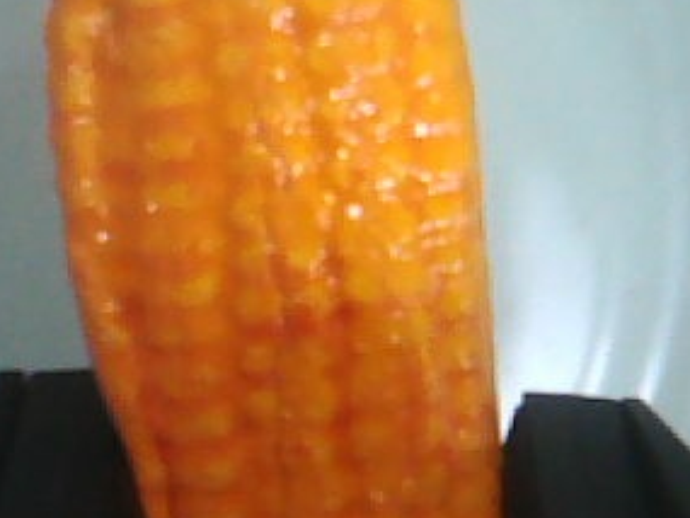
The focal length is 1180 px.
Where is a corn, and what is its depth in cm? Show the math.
Location: (262, 102)
Edges: (58, 158), (473, 126)
Span in pixels = sqrt((473 - 58)^2 + (158 - 126)^2) = 416 px
Actual span: about 3.4 cm
Distance = focal length * actual span / span in pixels = 1180 * 3.4 / 416 = 9.6 cm
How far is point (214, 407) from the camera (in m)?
0.094
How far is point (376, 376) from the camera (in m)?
0.095
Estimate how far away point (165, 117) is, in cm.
9.2
